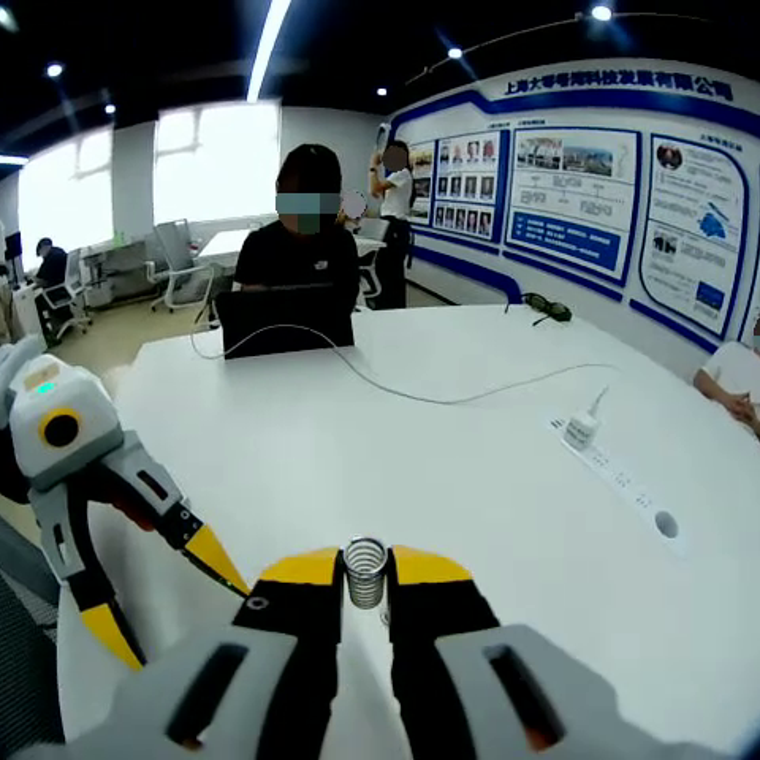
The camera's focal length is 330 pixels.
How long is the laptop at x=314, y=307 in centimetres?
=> 21.5 cm
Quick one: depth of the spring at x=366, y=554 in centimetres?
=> 11.4 cm
